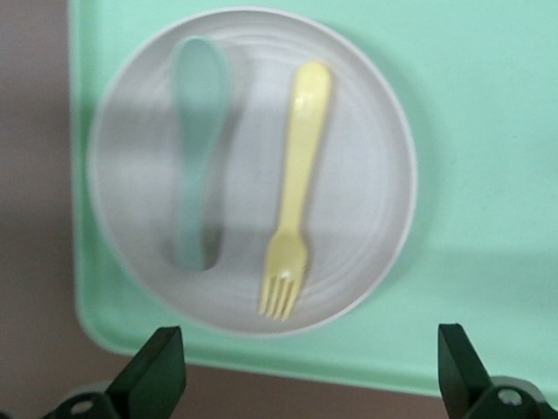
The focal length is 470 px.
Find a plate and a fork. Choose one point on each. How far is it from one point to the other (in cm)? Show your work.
Plate: pixel (361, 198), depth: about 29.0 cm
Fork: pixel (310, 89), depth: about 27.8 cm
Gap in the image plane: about 7.2 cm
Depth gap = 29.0 - 27.8 = 1.2 cm
Straight-line distance = sqrt(gap in the image plane^2 + depth gap^2) = sqrt(7.2^2 + 1.2^2) = 7.3 cm
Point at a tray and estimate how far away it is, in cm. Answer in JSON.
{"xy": [553, 86], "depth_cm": 26.8}
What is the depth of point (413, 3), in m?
0.27
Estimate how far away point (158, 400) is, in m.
0.13
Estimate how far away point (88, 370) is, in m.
0.33
